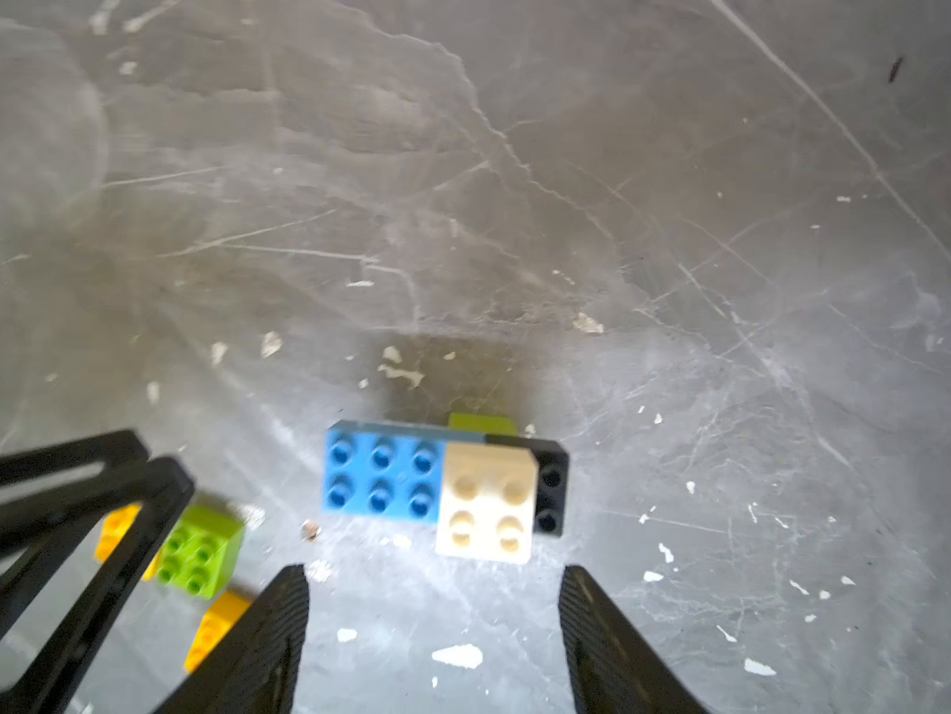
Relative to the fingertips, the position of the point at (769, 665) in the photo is lower.
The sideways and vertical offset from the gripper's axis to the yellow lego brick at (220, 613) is 0.113 m to the left and 0.121 m down.
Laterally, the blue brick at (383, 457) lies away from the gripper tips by 0.018 m to the left.
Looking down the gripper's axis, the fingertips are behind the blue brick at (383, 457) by 0.057 m.
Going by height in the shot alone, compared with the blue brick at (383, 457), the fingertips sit lower.
